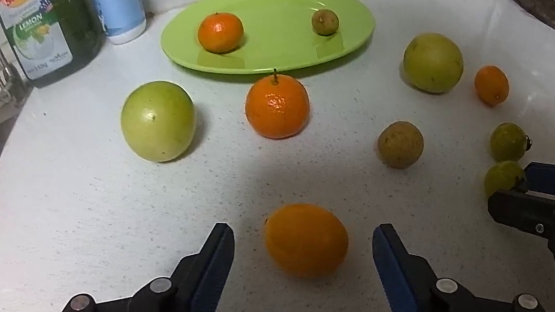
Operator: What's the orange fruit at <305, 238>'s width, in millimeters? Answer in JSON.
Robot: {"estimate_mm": 36}
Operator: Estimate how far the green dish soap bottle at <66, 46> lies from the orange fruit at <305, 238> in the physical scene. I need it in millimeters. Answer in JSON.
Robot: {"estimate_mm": 338}
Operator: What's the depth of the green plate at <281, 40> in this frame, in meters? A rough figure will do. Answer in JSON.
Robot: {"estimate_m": 0.27}
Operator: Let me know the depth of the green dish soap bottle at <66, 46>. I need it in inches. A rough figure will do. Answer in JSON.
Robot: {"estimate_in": 9}
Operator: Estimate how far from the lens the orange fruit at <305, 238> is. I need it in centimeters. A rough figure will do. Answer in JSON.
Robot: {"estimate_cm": 12}
